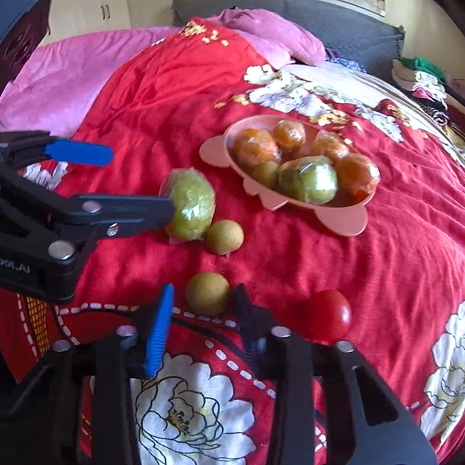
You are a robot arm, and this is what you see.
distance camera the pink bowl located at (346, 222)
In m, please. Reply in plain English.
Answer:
From the lens, the pink bowl located at (346, 222) is about 0.134 metres away.
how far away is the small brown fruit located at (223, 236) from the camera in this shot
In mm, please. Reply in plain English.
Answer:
Looking through the camera, the small brown fruit located at (223, 236) is about 140 millimetres away.
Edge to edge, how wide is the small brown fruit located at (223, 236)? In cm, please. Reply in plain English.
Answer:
Width-wise, the small brown fruit located at (223, 236) comes in at 2.6 centimetres.
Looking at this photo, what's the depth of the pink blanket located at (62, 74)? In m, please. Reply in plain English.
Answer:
The camera sees the pink blanket located at (62, 74) at a depth of 0.264 metres.
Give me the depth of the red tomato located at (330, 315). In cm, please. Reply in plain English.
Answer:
From where the picture was taken, the red tomato located at (330, 315) is about 9.9 centimetres away.
